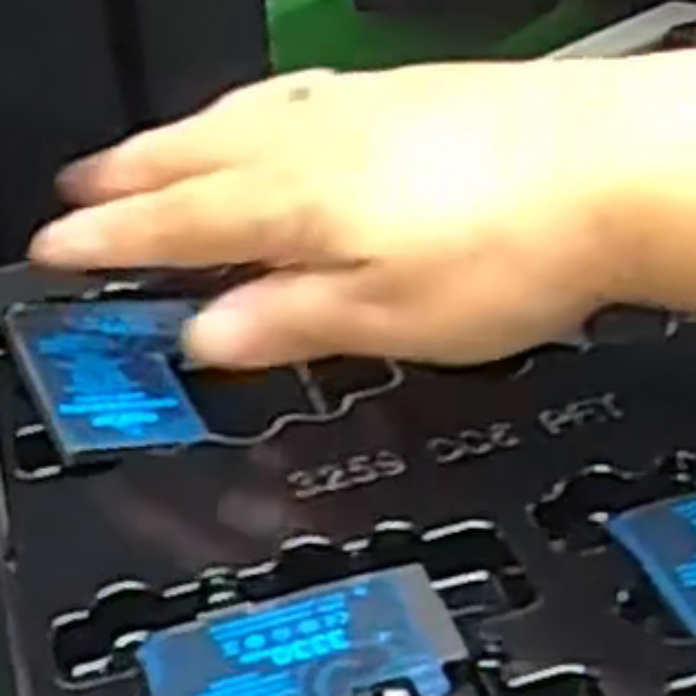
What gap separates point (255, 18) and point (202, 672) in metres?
0.694

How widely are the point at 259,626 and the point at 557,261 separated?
0.307 ft

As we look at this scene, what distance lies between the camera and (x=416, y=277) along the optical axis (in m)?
0.299

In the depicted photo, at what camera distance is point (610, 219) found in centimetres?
27.9

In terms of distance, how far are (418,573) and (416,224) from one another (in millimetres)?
73

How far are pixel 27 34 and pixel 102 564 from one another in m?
0.512

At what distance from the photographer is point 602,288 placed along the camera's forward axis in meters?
0.286

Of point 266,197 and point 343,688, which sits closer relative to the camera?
point 343,688

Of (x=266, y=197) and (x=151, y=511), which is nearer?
(x=266, y=197)

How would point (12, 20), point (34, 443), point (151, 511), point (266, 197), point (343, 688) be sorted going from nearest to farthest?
point (343, 688) < point (266, 197) < point (34, 443) < point (151, 511) < point (12, 20)

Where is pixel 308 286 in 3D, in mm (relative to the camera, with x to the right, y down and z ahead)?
(-9, -13, 320)

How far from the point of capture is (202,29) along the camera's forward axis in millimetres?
911

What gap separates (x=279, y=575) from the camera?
0.309 meters

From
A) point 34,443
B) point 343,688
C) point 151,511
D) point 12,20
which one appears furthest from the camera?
point 12,20

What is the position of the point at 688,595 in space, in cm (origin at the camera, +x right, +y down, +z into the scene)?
(6.7, 4.8, 29.5)

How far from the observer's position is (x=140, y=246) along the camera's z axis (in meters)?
0.347

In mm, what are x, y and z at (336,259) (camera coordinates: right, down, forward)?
(-2, -18, 307)

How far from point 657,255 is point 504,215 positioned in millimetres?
30

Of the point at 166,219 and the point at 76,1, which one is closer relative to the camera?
the point at 166,219

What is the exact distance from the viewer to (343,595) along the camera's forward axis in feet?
1.008

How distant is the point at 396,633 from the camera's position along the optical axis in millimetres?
295

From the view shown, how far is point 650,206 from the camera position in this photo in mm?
275
